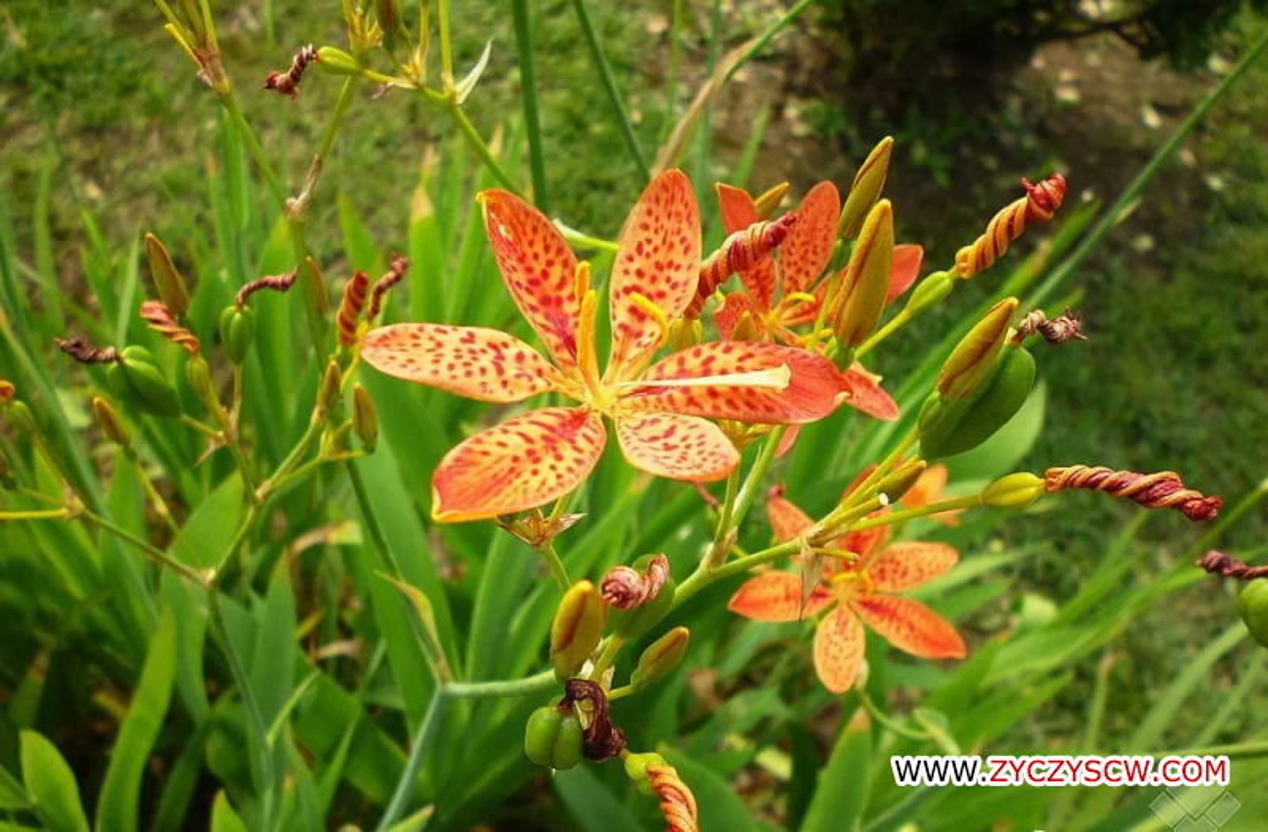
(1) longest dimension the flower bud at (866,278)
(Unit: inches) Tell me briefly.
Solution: Best guess, 0.7 inches.
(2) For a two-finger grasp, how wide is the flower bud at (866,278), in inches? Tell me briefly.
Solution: Looks like 0.2 inches.
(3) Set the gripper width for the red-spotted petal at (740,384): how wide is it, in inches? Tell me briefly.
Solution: 0.4 inches or so.
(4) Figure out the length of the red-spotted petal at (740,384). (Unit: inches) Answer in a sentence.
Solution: I make the red-spotted petal at (740,384) about 1.0 inches.
